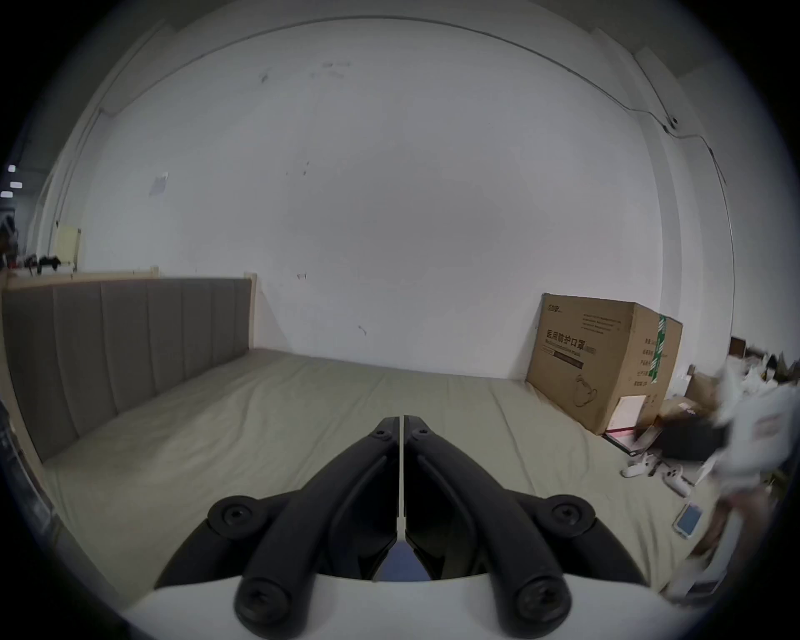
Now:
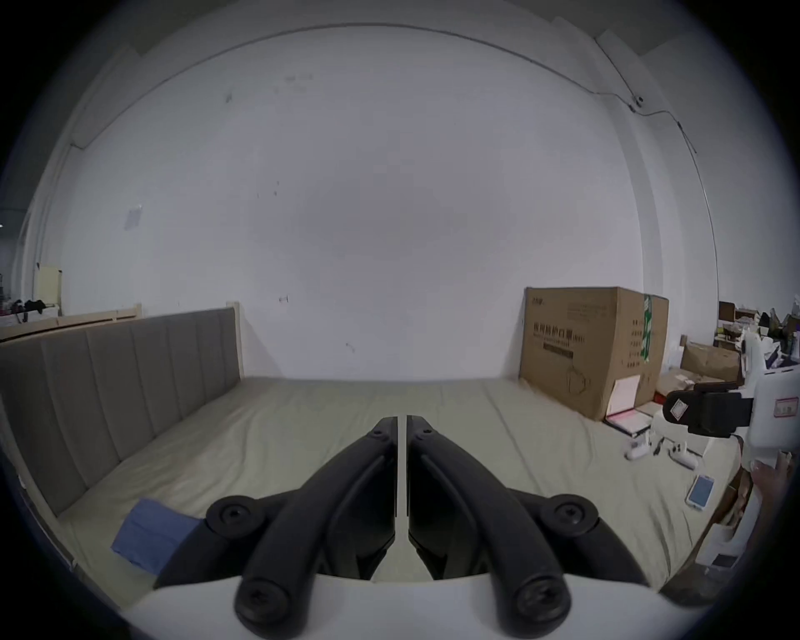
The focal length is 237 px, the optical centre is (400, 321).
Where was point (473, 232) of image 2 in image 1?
[497, 231]
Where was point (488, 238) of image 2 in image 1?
[511, 239]
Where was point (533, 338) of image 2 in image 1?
[544, 344]
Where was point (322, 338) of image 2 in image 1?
[335, 318]
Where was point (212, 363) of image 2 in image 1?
[223, 330]
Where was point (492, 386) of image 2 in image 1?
[498, 386]
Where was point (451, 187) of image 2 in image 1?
[480, 184]
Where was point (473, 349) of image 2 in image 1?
[483, 347]
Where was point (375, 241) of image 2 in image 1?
[399, 228]
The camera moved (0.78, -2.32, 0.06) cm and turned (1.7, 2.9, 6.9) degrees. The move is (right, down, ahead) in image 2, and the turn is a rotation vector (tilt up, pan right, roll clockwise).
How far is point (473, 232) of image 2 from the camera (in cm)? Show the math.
In image 1: (497, 231)
Lens distortion: too large to triangulate
Depth ≈ 112.6 cm
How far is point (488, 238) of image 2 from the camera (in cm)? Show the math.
In image 1: (511, 239)
Lens distortion: too large to triangulate
Depth ≈ 113.7 cm
